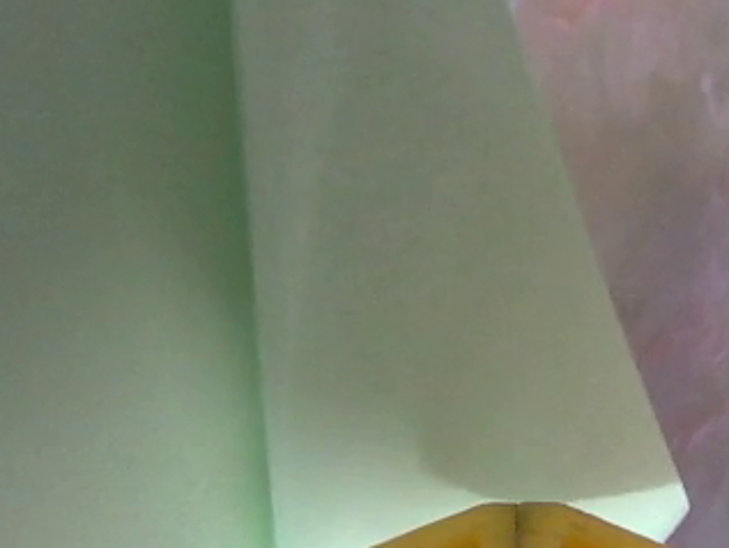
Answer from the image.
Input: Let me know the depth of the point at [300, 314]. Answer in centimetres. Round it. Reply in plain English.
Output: The depth is 10 centimeters.
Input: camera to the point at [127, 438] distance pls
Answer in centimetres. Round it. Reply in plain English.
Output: Estimated at 12 centimeters.
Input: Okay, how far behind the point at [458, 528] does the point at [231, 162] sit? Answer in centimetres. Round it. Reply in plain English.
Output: Something like 3 centimeters.
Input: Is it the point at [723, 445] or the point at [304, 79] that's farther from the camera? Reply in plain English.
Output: I'd go with the point at [723, 445].
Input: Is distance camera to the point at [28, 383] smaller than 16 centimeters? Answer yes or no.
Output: yes
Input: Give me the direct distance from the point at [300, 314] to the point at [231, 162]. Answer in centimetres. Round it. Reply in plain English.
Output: It comes to 3 centimeters.
